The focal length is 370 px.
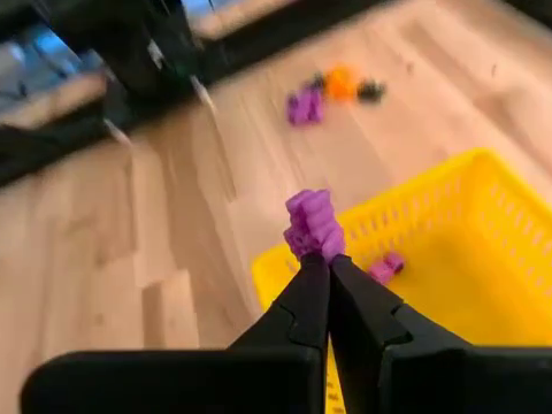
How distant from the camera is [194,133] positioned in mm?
399

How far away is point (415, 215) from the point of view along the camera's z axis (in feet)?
0.74

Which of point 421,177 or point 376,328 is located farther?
point 421,177

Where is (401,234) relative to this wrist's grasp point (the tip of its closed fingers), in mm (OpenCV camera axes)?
(65, -1, 126)

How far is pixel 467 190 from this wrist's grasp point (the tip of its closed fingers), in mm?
156

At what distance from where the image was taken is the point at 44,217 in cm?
40.7

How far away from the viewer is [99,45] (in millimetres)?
366

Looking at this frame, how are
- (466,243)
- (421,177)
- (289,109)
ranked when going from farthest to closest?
1. (289,109)
2. (466,243)
3. (421,177)

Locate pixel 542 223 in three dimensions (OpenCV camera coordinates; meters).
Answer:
(0.135, 0.008, 0.179)

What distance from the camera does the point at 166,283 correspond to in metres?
0.30

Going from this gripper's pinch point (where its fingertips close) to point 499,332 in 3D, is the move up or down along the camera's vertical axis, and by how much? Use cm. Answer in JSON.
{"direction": "down", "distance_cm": 5.3}

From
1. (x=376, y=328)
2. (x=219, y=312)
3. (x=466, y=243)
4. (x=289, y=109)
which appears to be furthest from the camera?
(x=289, y=109)

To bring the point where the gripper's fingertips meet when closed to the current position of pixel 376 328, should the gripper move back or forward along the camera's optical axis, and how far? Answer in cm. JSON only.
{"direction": "back", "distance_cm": 4.6}

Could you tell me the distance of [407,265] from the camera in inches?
9.40

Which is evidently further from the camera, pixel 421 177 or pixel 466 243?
pixel 466 243

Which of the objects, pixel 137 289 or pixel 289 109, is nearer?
pixel 137 289

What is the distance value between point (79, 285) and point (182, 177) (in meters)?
0.13

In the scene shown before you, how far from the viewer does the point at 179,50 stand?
0.42 m

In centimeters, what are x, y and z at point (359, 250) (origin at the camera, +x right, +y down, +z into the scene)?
(5.3, 2.7, 23.3)

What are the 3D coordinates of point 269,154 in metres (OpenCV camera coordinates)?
(-0.005, -0.048, 0.344)

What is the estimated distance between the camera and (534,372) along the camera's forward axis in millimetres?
32

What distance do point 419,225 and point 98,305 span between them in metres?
0.26

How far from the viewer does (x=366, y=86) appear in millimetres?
344

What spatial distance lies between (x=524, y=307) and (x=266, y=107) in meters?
0.28

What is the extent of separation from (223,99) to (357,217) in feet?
0.85

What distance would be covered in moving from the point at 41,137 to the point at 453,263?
0.45m

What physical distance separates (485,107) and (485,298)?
0.16 meters
